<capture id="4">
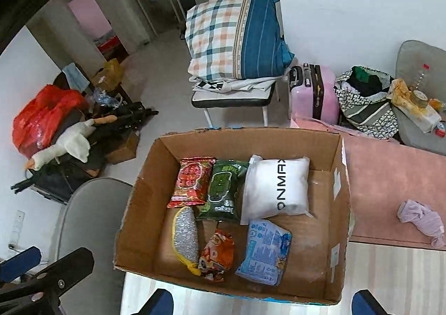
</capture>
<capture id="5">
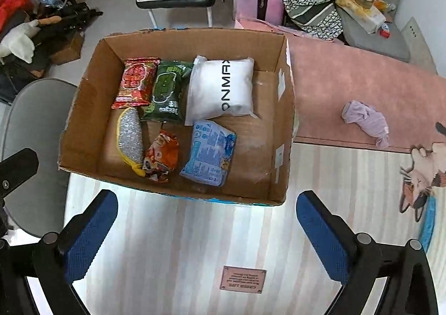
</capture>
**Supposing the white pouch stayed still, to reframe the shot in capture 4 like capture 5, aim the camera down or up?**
Down.

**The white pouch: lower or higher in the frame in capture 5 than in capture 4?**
Higher.

